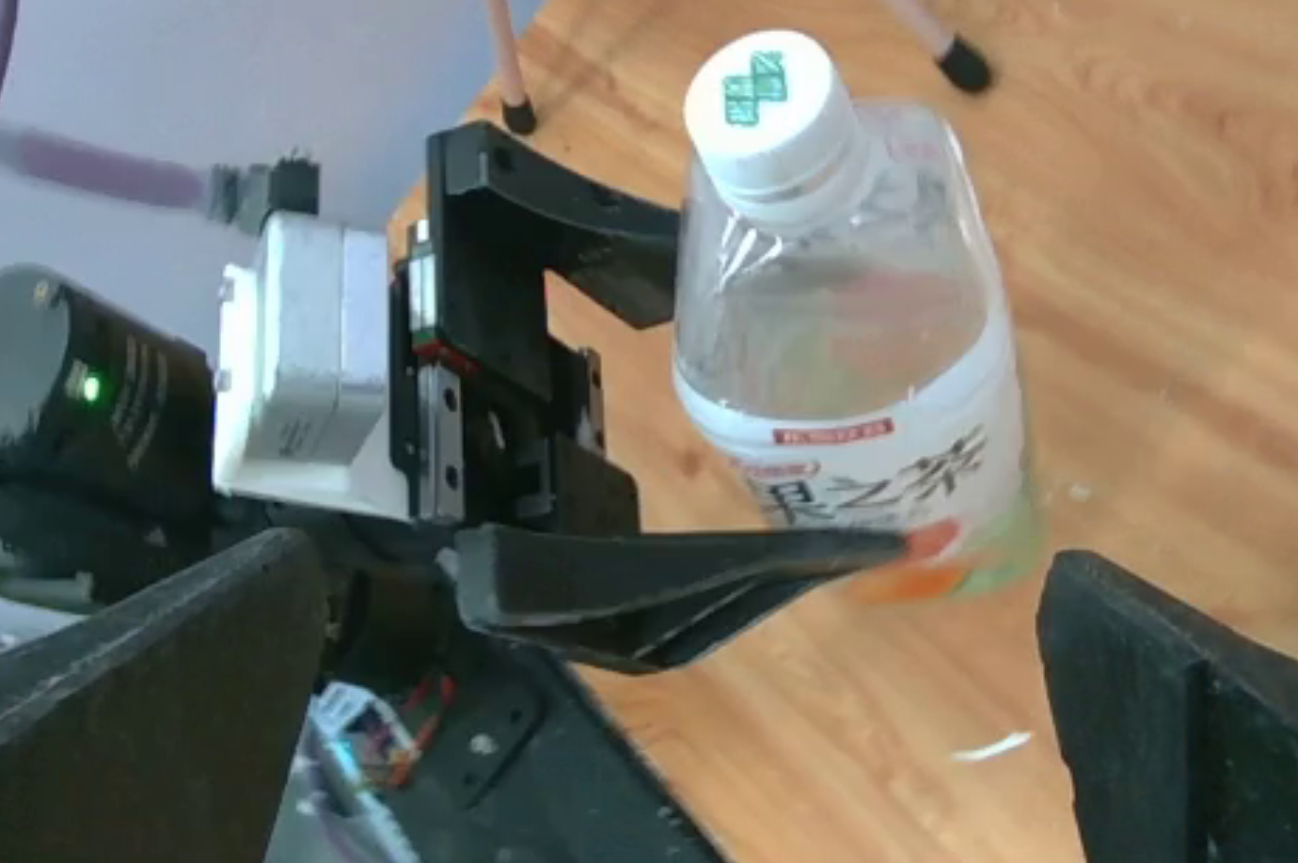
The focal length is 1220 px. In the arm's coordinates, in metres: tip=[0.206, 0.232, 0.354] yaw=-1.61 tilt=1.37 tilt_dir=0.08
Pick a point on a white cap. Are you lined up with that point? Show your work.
White cap: pixel (774, 128)
Where the gripper would land if lowered straight down: (1224, 850)
Error right in the picture ≈ -0.002 m
Error up in the picture ≈ 0.091 m
Picture right, in the arm's axes = (cos(yaw), sin(yaw)) = (cos(-1.61), sin(-1.61)) = (-0.039, -0.999)
Picture up, in the arm's axes = (-sin(yaw), cos(yaw)) = (0.999, -0.039)
Move = error right × picture right + error up × picture up = -0.002 × (-0.039, -0.999) + 0.091 × (0.999, -0.039) = (0.091, -0.002) m
Goal = tip + move = (0.206, 0.232) + (0.091, -0.002) = (0.297, 0.230) m
Length of the move = √(0.091² + (-0.002)²) = 0.091 m
Lined up (within 0.02 m)? 0.091 ≥ 0.02, so no
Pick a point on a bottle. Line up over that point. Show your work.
Bottle: pixel (847, 359)
Where the gripper would land if lowered straight down: (1224, 850)
Error right in the picture ≈ -0.012 m
Error up in the picture ≈ 0.071 m
Picture right, in the arm's axes = (cos(yaw), sin(yaw)) = (cos(-1.61), sin(-1.61)) = (-0.039, -0.999)
Picture up, in the arm's axes = (-sin(yaw), cos(yaw)) = (0.999, -0.039)
Move = error right × picture right + error up × picture up = -0.012 × (-0.039, -0.999) + 0.071 × (0.999, -0.039) = (0.071, 0.009) m
Goal = tip + move = (0.206, 0.232) + (0.071, 0.009) = (0.277, 0.241) m
Length of the move = √(0.071² + 0.009²) = 0.072 m
Lined up before the move (within 0.02 m)? 0.072 ≥ 0.02, so no
